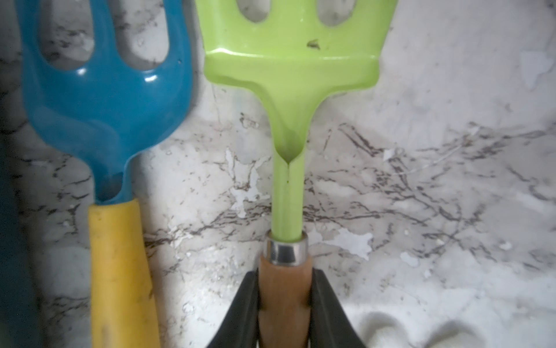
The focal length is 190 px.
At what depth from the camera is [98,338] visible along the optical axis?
0.079m

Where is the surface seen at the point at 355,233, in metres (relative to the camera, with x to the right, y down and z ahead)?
(0.037, 0.028, 0.095)

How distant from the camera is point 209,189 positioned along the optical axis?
9.3 centimetres

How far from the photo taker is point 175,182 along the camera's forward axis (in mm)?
93

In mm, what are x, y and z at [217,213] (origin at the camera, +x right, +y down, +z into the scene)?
(-30, 19, 95)

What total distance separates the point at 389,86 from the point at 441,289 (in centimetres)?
9.7

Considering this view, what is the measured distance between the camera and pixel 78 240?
0.319 feet

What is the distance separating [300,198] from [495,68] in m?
0.101

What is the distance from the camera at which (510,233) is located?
94 mm

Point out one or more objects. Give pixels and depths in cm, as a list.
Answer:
- blue rake [105, 99]: 8.3 cm

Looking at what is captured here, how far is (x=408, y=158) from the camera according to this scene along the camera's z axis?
90 millimetres

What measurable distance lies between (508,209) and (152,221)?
0.172m

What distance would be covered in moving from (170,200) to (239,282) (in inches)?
2.01

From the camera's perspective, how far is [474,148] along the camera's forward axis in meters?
0.089

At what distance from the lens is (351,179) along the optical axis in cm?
9.2
